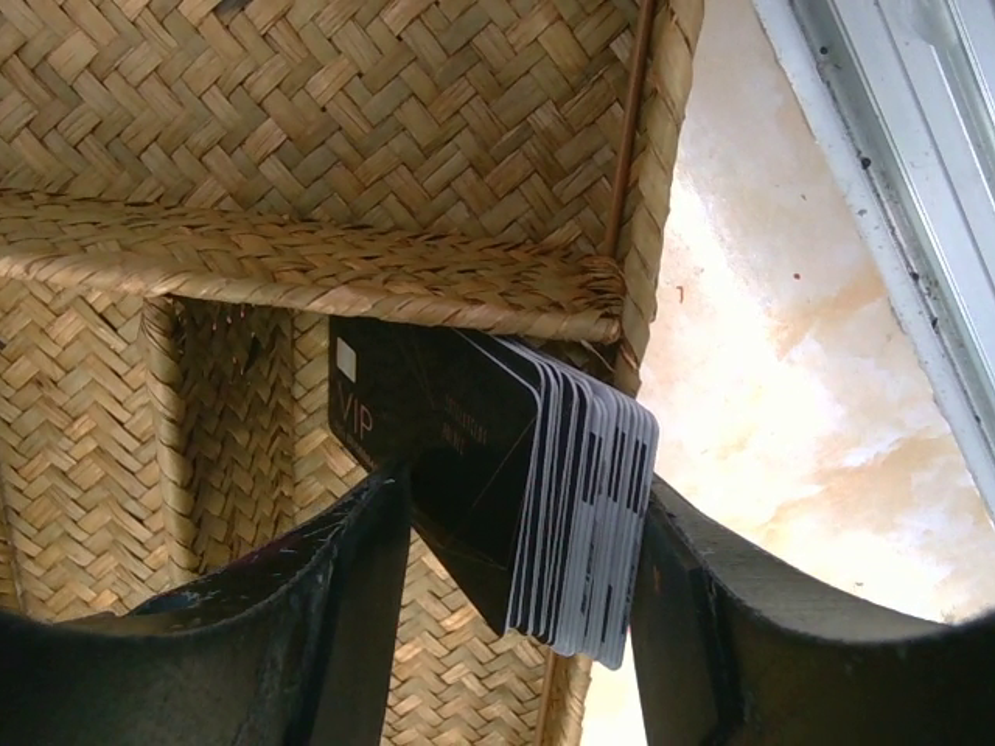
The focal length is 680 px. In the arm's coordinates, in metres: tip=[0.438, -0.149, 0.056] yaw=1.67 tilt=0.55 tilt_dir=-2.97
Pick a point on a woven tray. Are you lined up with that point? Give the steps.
Woven tray: at (249, 167)
Going straight down, the gripper lands at: (514, 470)
Offset right in the image ~ -0.063 m
Offset up in the image ~ 0.064 m
Image right, in the arm's axes = (cos(yaw), sin(yaw)) = (cos(1.67), sin(1.67)) = (-0.099, 0.995)
Image up, in the arm's axes = (-sin(yaw), cos(yaw)) = (-0.995, -0.099)
Move = offset right * image right + offset up * image up = -0.063 * (-0.099, 0.995) + 0.064 * (-0.995, -0.099) = (-0.057, -0.069) m
Target = tip + move = (0.438, -0.149) + (-0.057, -0.069) = (0.381, -0.218) m
Distance to move = sqrt((-0.057)**2 + (-0.069)**2) = 0.089 m
Lined up (within 0.02 m)? 0.089 >= 0.02, so no
